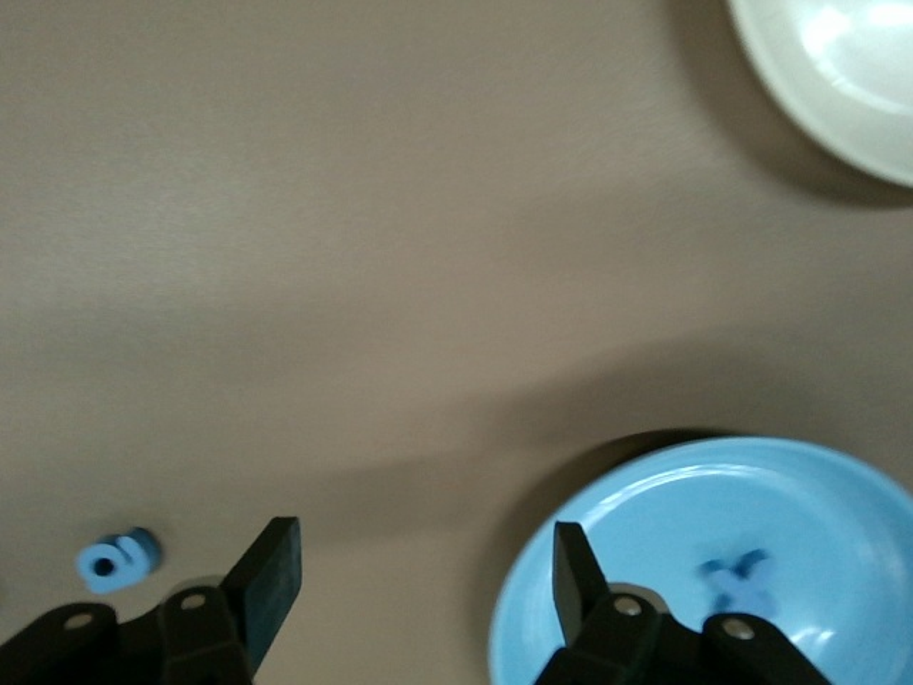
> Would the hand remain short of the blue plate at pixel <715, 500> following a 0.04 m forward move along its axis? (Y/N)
Y.
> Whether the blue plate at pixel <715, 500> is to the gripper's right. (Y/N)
Y.
